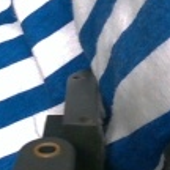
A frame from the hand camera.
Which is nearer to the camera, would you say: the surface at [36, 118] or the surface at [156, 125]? The surface at [156, 125]
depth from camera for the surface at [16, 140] 11.5 cm
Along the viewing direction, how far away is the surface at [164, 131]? 7.1 cm
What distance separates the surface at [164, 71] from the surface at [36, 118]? 6.2 cm
